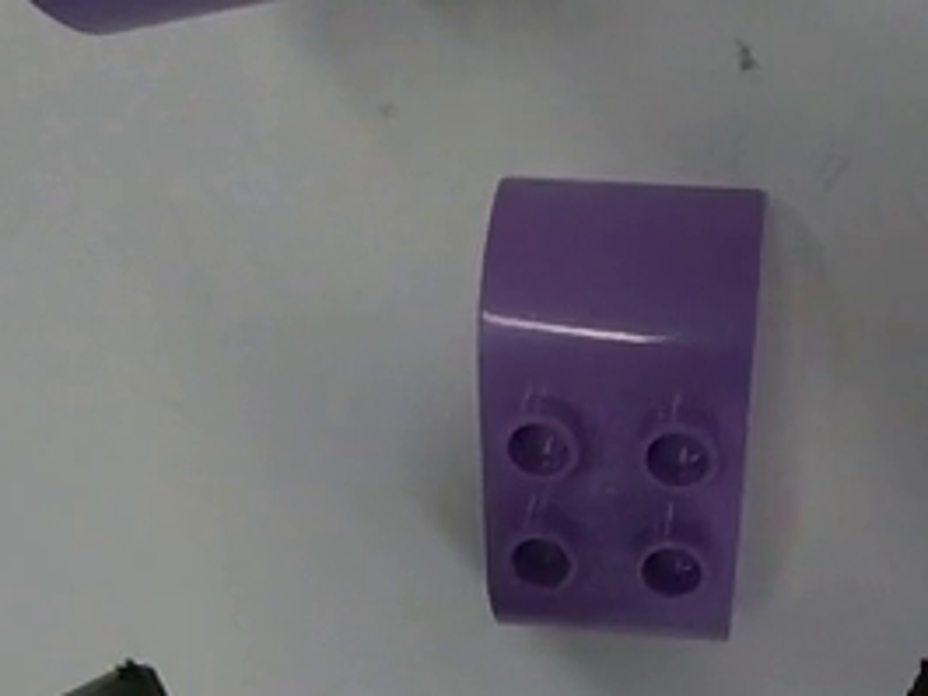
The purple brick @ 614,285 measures 0.031 m across.
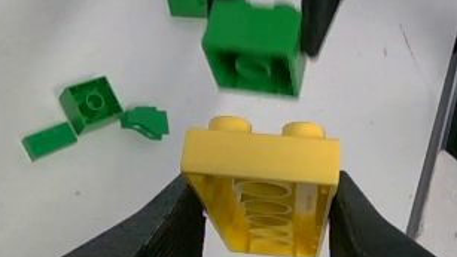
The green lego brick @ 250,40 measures 0.033 m across.
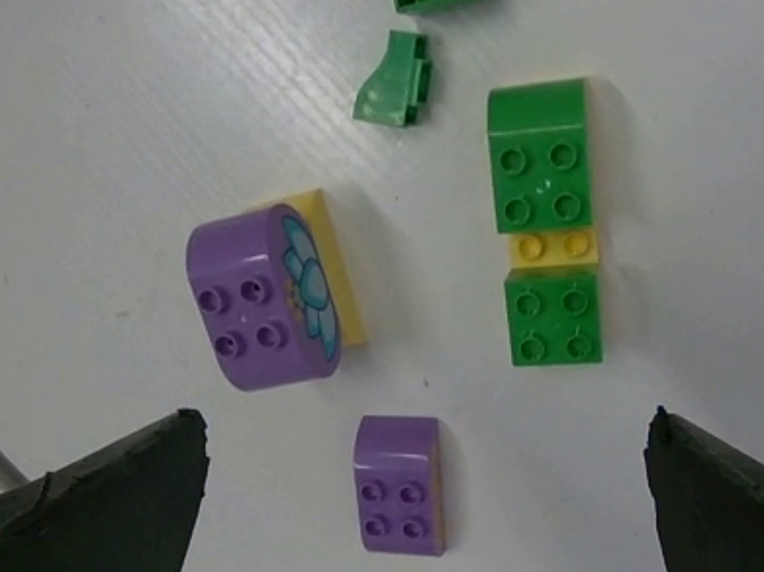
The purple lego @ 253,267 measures 0.046 m across.
